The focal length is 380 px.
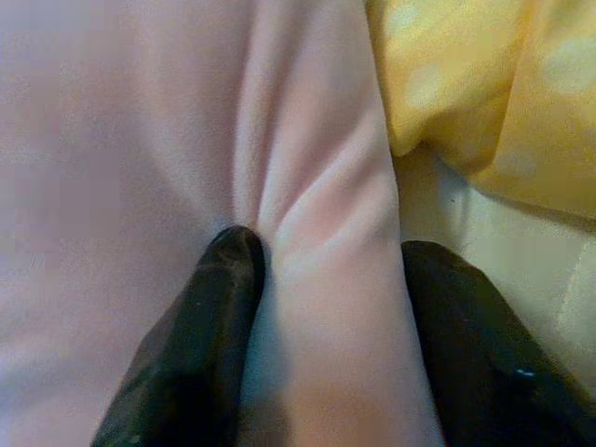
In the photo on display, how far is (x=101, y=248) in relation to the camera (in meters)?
0.089

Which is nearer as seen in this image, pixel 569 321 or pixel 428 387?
pixel 428 387

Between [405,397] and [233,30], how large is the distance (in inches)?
3.42

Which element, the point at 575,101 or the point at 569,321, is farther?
the point at 569,321

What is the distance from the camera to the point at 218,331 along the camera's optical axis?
0.067 meters

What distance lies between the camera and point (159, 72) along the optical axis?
0.086m

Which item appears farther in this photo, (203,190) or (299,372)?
(203,190)

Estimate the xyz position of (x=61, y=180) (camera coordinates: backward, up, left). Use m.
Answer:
(-0.086, 0.009, 0.054)

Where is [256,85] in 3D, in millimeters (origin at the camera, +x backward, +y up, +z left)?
(-90, 33, 10)

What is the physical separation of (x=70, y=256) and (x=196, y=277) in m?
0.032

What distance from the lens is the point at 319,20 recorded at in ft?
0.294

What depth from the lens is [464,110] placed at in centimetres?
9.1

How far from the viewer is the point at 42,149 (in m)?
0.084

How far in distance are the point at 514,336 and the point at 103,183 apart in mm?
90

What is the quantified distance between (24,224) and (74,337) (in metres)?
0.028

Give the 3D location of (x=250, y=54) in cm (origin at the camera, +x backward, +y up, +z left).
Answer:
(-8.9, 3.9, 1.1)

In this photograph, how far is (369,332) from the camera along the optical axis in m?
0.075

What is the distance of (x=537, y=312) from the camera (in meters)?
0.104

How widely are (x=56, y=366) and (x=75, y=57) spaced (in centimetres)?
7.0

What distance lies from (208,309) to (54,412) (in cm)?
5.1

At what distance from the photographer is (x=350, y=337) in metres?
0.075
